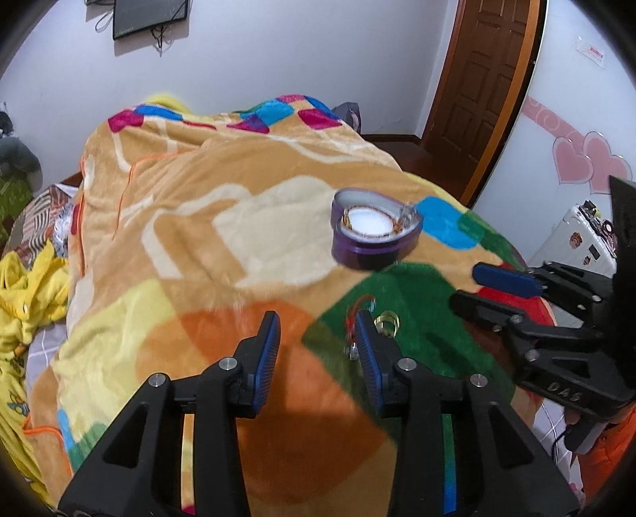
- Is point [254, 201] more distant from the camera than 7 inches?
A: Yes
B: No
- A
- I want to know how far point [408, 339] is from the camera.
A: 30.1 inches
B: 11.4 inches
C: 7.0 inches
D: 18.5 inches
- C
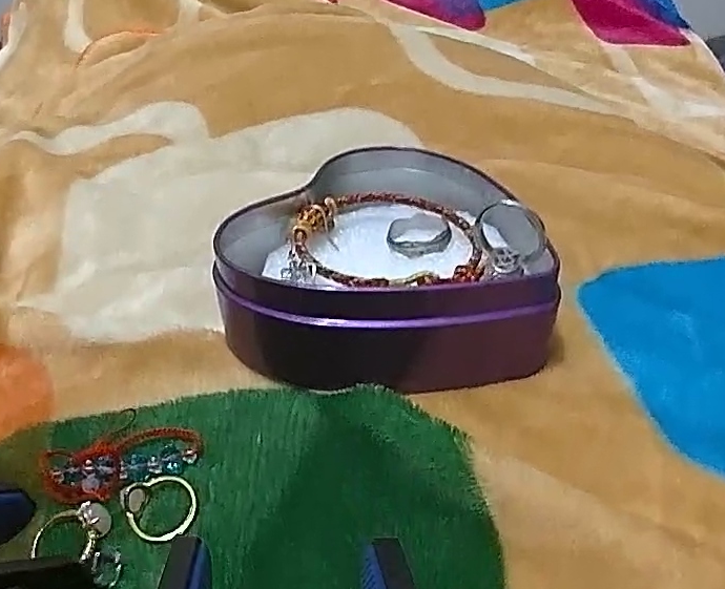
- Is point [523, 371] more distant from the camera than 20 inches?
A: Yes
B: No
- B
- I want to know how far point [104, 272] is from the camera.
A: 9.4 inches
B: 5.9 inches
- A
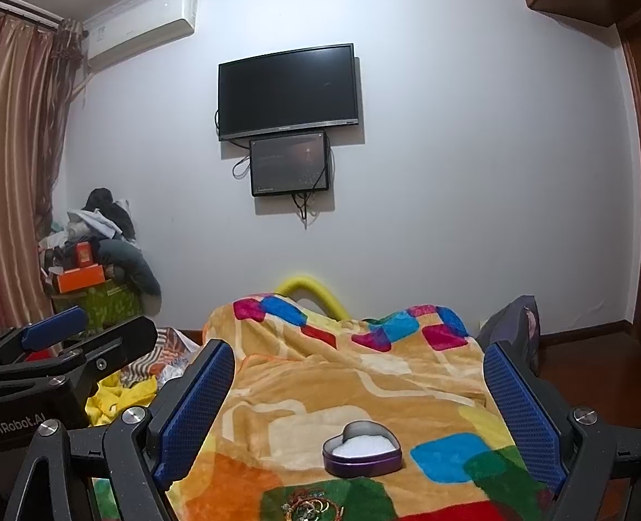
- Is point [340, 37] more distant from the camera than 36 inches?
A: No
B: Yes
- B
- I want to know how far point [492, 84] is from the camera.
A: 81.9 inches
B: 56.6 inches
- B
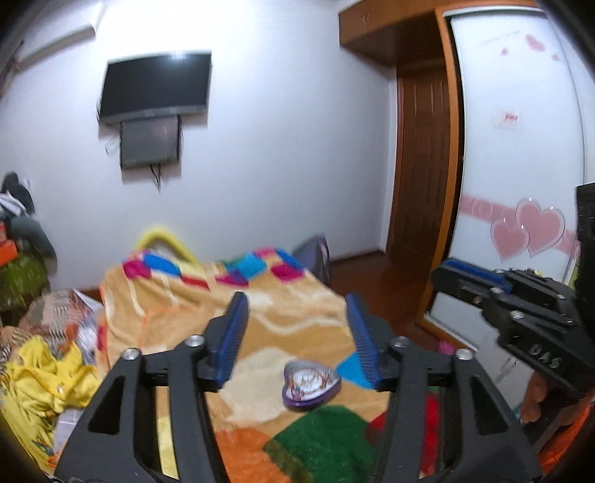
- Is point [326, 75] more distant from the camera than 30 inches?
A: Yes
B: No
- A
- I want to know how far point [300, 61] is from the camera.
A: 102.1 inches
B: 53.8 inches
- B
